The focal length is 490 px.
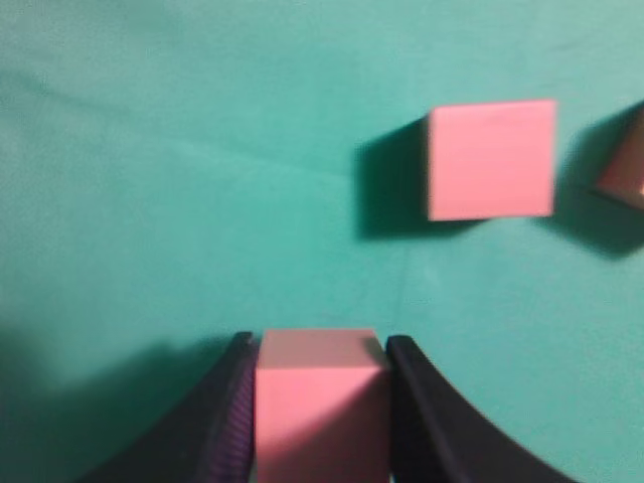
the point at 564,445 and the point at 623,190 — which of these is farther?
the point at 564,445

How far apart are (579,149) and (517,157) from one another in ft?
0.127

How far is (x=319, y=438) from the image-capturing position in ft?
0.349

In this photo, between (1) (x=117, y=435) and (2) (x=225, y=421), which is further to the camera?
(1) (x=117, y=435)

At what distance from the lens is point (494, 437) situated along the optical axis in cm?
7.7

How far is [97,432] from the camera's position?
0.186 metres

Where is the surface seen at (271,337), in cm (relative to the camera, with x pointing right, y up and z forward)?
(-1.4, -3.0, 12.9)

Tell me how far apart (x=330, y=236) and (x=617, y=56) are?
0.104m

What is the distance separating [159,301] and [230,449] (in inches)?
3.89

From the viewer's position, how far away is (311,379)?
10.6 cm

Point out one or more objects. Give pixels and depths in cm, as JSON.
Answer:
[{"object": "held cube", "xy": [320, 404], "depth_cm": 10.6}]

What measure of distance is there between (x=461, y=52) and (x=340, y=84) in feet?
0.128

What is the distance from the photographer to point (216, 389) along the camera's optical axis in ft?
0.294

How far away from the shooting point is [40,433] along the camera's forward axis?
0.189 metres

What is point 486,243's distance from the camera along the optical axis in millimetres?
163

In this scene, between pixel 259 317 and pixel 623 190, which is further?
pixel 259 317

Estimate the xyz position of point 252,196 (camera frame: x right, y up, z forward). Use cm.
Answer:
(-2.5, 0.9, 17.0)

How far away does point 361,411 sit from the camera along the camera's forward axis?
0.347 ft
